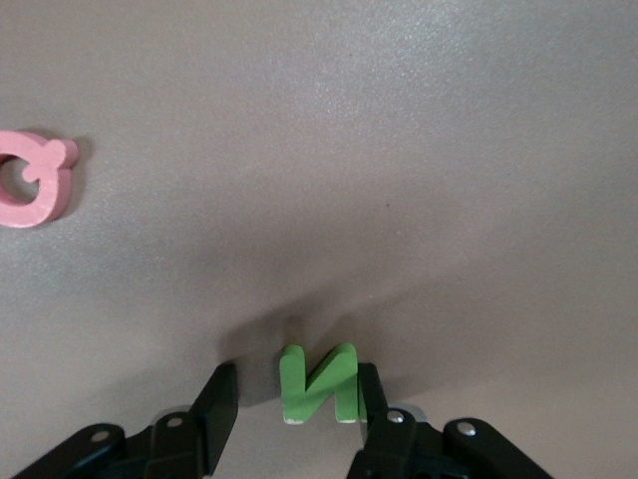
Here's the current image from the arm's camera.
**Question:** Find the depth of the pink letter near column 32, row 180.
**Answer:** 12.9 centimeters

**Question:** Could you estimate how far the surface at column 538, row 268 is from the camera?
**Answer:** 14.3 centimeters

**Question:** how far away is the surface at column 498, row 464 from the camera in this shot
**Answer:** 9.1 centimeters

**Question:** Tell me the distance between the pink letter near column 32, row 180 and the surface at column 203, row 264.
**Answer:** 6.3 centimeters

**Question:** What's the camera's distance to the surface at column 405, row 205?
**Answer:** 13.8 centimeters

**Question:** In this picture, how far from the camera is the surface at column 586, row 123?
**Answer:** 13.2 centimeters

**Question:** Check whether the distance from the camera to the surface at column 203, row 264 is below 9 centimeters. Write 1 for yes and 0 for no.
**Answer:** 0

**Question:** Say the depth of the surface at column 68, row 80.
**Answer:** 12.8 centimeters

